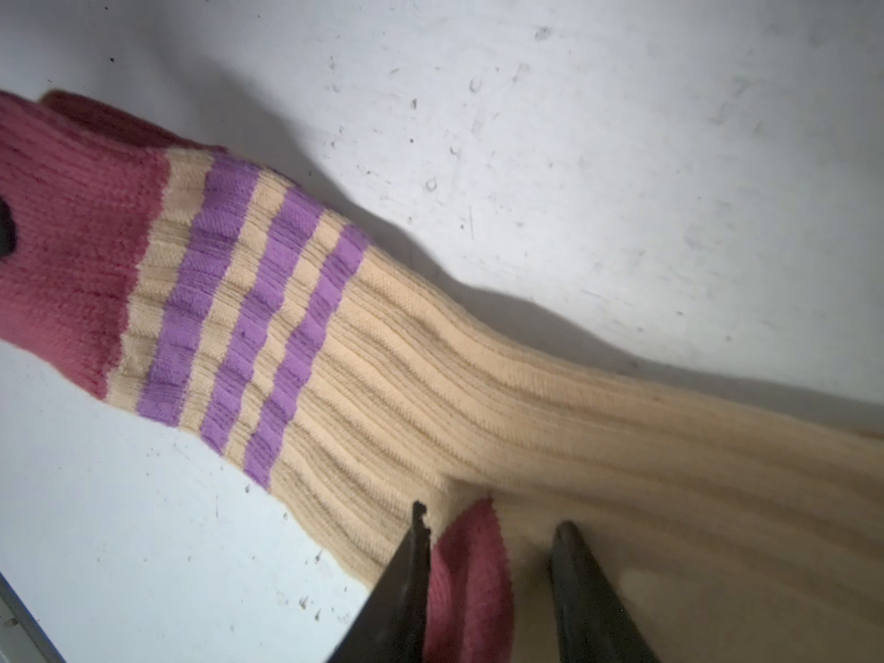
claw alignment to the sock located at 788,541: Right: 2.4 inches / up: 0.6 inches
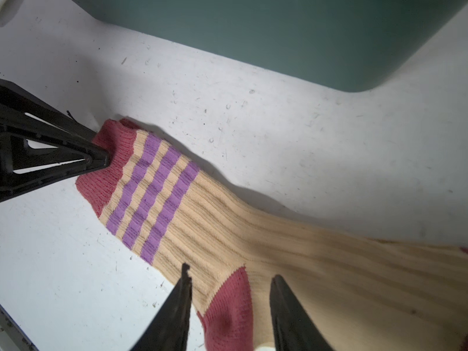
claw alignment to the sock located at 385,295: Right: 3.6 inches / down: 0.9 inches
